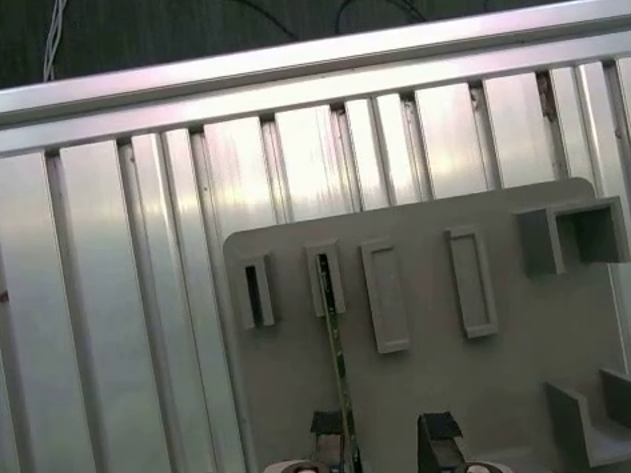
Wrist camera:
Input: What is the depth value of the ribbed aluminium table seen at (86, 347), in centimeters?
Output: Roughly 29.7 cm.
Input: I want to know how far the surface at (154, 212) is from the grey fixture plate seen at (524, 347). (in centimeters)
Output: Best guess: 21.6 cm.
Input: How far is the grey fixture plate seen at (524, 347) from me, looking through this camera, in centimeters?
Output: 28.1 cm.
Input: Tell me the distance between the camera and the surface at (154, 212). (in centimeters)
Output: The surface at (154, 212) sits about 29.7 cm away.
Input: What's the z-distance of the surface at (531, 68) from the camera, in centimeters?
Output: Maybe 29.4 cm.
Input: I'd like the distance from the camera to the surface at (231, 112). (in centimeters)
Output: 29.6 cm or so.
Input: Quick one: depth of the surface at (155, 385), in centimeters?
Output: The camera is 29.3 cm from the surface at (155, 385).
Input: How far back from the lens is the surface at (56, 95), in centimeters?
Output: I'd say 29.7 cm.
